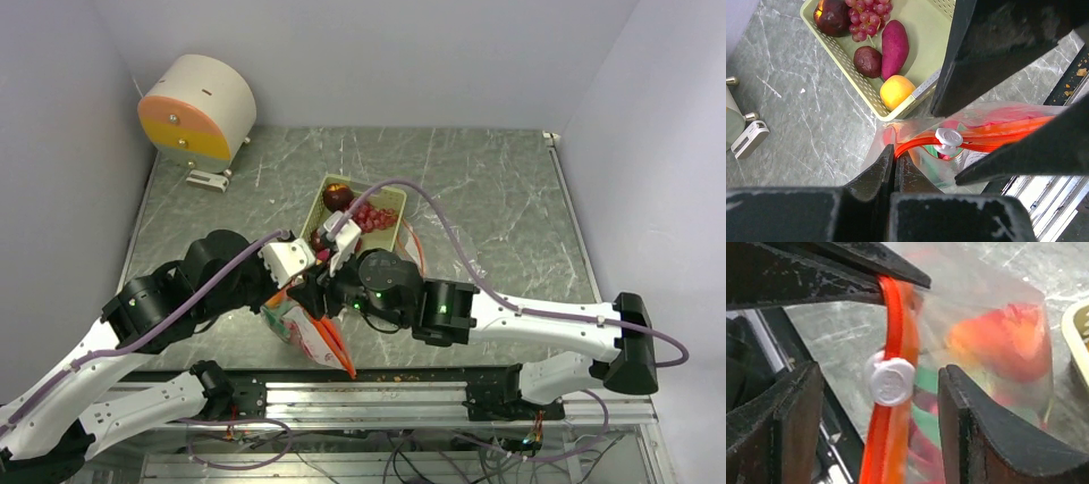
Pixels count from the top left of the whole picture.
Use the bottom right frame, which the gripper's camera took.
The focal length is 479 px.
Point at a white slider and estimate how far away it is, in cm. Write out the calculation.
Location: (890, 381)
Edges: (888, 407), (893, 359)
Size in the image = √((893 − 888)² + (407 − 359)²) = 48 px
Actual size ≈ 1.6 cm
Distance = focal length × actual size / size in the image = 479 × 1.6 / 48 = 16.0 cm
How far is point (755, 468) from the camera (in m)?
0.088
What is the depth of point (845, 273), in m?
0.135
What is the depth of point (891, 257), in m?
0.149
